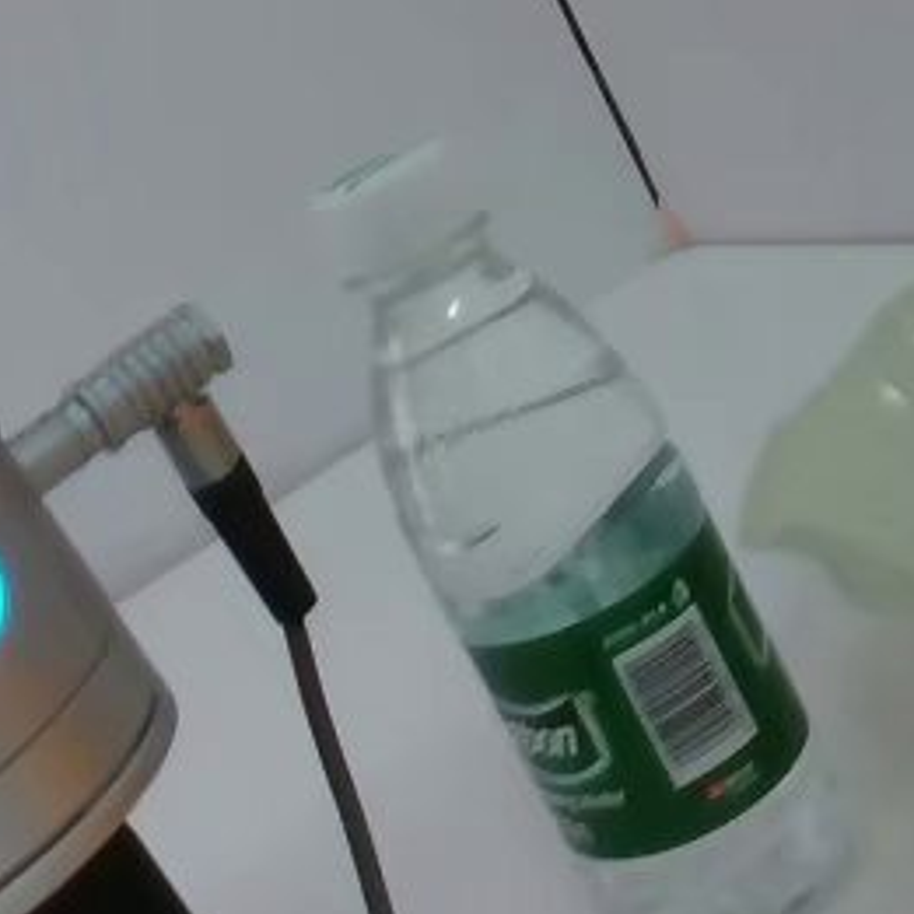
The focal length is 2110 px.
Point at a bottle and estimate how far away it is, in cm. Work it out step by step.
Position in the image: (562, 530)
Edges: (451, 607), (695, 485)
Size in pixels = sqrt((695 - 451)^2 + (607 - 485)^2) = 273 px
True size: about 5.6 cm
Depth = focal length * true size / size in pixels = 2110 * 5.6 / 273 = 43.3 cm
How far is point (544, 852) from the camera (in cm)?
51.3
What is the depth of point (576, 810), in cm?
43.9
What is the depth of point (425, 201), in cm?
42.3
